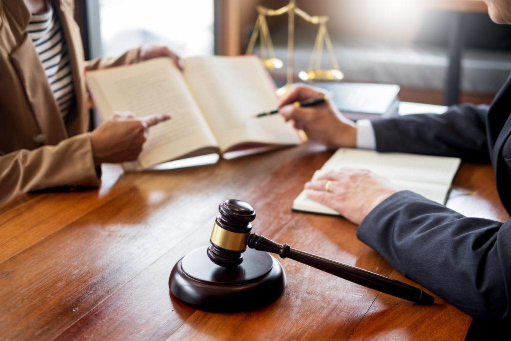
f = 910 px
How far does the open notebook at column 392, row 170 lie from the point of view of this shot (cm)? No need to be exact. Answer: 121 cm
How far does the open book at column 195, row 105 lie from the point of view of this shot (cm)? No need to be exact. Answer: 130 cm
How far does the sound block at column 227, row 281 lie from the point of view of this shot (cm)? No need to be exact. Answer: 91 cm
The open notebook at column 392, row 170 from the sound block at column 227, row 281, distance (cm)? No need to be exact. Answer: 39 cm
